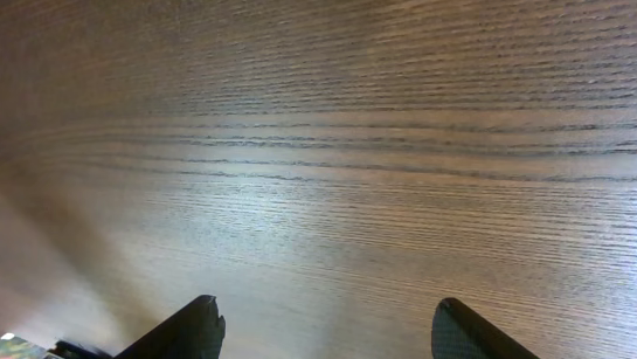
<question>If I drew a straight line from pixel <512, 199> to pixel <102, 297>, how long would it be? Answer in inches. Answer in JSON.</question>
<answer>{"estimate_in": 17.1}</answer>
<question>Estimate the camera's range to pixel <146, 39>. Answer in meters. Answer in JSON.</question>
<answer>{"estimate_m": 0.189}</answer>
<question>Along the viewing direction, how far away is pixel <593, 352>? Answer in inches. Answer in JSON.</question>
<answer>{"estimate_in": 6.7}</answer>
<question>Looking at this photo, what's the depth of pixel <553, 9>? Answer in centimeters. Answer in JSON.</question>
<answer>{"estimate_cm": 11.0}</answer>
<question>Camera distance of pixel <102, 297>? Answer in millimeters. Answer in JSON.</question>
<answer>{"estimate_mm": 421}</answer>
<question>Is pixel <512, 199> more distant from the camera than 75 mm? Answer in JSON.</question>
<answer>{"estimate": true}</answer>
